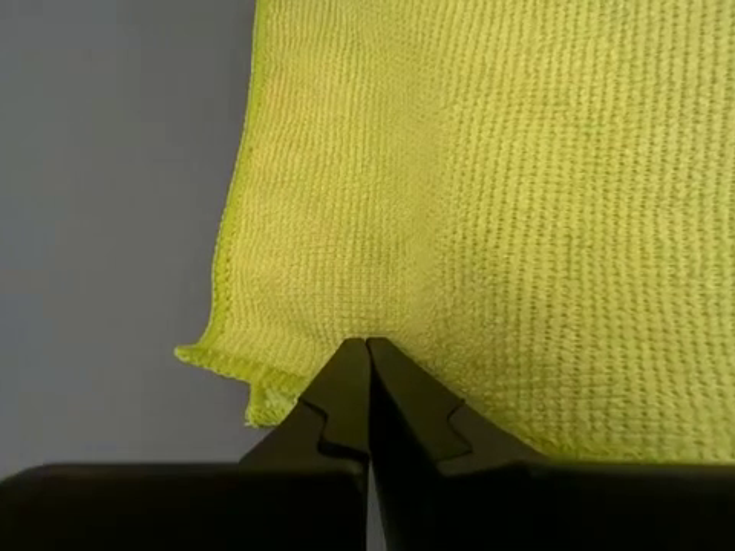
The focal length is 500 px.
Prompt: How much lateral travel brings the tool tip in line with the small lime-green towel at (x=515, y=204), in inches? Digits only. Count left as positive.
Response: -0.9

